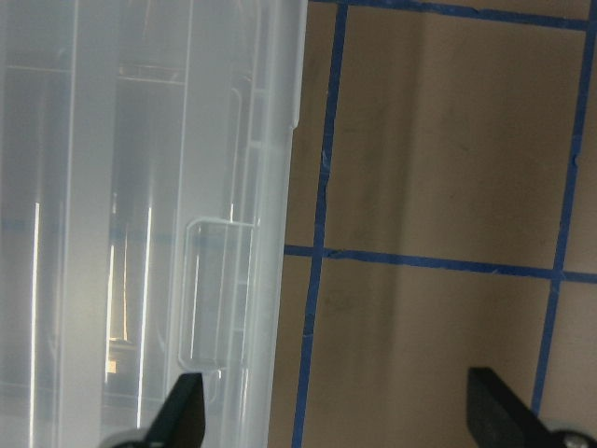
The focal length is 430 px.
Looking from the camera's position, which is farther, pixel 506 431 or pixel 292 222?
pixel 292 222

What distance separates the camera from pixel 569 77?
16.11 inches

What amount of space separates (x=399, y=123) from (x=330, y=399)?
0.282 meters

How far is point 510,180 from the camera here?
1.373 ft

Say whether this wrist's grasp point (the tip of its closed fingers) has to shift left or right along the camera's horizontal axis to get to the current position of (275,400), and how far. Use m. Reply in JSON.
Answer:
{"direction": "left", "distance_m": 0.040}

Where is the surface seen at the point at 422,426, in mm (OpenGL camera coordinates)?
(121, -210, -441)

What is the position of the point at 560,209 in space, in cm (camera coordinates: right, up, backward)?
(25.1, 1.1, -42.2)

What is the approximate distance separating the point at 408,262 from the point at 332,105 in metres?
0.169

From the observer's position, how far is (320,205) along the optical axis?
41.9 cm

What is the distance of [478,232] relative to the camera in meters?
0.423

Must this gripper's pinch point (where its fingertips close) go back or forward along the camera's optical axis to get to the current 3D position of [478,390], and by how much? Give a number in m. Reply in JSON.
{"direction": "back", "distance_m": 0.024}

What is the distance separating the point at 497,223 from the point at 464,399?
183mm

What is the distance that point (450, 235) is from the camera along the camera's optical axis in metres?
0.423

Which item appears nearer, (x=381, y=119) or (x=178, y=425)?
(x=178, y=425)

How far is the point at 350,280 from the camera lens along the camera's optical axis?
427mm

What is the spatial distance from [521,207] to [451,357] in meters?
0.165

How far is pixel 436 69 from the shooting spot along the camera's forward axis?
0.408 m

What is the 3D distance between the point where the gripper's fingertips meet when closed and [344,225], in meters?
0.269

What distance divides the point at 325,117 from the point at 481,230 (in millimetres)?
189

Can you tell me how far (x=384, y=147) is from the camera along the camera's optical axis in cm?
41.4

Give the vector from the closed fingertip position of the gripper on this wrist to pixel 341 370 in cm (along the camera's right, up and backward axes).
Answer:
(2.7, -9.0, -27.6)

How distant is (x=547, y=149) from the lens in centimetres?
41.6

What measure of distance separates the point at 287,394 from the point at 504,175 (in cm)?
30.5

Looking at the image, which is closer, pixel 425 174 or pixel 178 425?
pixel 178 425

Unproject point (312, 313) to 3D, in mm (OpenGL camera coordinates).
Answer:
(8, -92, -429)
